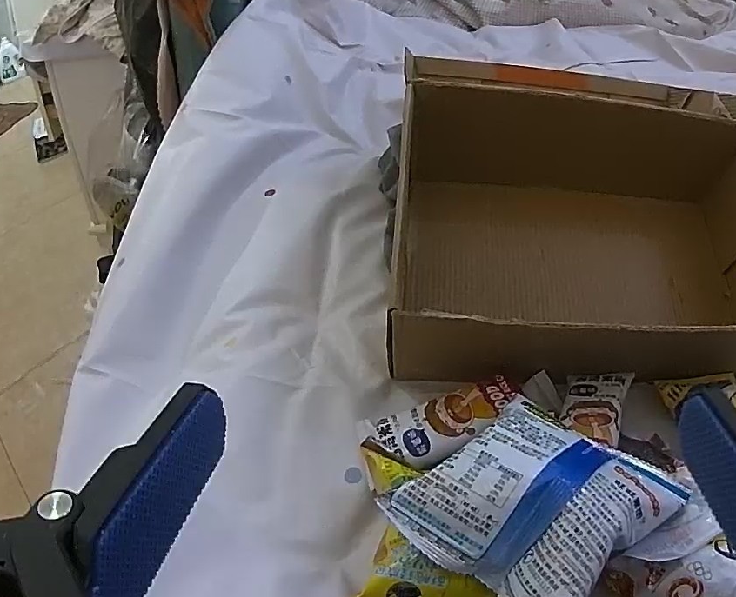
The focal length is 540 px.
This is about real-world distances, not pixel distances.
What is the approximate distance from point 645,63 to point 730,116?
1.671ft

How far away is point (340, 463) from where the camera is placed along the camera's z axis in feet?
0.99

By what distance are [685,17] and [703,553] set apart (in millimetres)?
1168

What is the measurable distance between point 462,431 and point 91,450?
0.24m

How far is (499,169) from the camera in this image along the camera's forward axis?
0.41 meters

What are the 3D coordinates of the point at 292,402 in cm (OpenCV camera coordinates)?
(-4.8, 6.6, 33.4)

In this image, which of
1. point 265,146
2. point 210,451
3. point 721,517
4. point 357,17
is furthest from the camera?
point 357,17

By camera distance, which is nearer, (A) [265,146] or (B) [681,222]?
(B) [681,222]

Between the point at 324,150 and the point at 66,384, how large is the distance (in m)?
0.79

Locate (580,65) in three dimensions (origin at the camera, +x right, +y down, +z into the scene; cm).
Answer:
(33.3, -37.0, 74.8)

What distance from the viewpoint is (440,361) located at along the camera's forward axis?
0.31 metres

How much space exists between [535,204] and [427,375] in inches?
7.15

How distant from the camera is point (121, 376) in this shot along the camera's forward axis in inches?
13.87

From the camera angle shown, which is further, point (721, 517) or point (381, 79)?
point (381, 79)

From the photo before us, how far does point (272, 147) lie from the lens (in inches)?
20.37

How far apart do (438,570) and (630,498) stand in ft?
0.28

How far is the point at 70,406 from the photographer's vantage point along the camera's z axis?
33.0cm

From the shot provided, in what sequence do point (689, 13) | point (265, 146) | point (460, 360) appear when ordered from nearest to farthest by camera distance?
point (460, 360)
point (265, 146)
point (689, 13)

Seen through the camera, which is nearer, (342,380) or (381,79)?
(342,380)

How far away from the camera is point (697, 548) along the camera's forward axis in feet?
0.64

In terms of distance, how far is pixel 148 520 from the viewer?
8.1cm

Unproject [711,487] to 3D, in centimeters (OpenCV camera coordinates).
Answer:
(6.5, 4.0, 8.5)

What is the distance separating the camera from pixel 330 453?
30.8 cm
